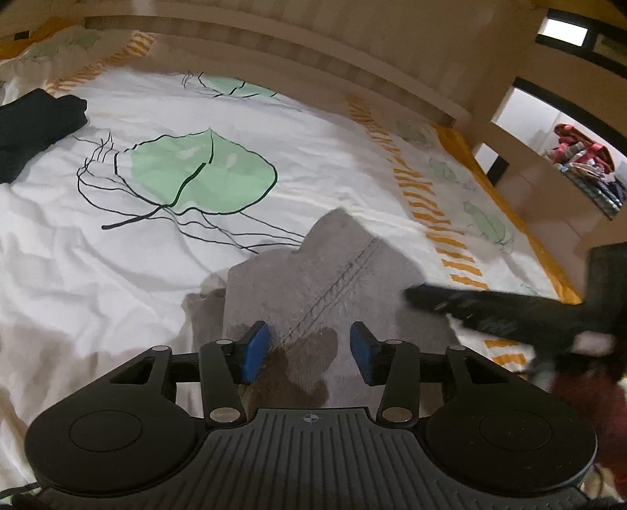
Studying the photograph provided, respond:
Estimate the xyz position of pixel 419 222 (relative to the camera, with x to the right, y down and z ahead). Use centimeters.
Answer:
(19.1, -7.2, 48.2)

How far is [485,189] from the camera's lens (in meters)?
0.795

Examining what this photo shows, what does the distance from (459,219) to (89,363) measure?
2.111 ft

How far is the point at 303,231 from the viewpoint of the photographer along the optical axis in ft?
1.112

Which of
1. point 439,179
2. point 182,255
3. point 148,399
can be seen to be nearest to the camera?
point 148,399

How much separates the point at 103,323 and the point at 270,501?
0.637 ft

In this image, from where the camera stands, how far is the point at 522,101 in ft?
3.103

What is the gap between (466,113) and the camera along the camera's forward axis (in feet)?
3.381

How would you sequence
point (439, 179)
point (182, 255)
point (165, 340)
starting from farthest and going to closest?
point (439, 179), point (182, 255), point (165, 340)

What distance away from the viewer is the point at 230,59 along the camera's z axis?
31.36 inches

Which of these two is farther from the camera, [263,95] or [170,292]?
[263,95]

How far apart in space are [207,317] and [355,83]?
1.086m

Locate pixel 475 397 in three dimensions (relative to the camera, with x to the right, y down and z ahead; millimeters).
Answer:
(43, 35, 61)

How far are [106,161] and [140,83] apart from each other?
0.391 meters

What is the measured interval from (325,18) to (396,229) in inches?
36.39

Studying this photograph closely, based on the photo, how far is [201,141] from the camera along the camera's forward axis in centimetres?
42.7

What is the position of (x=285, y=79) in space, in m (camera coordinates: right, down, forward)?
(-0.078, -0.590, 0.802)

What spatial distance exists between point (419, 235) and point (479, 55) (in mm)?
1125

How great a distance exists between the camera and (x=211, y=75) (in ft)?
2.141

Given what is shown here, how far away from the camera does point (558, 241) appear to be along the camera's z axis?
0.672 meters

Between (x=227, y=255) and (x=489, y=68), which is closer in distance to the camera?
(x=227, y=255)

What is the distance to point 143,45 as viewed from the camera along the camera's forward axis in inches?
25.67

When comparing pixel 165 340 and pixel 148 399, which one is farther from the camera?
pixel 165 340
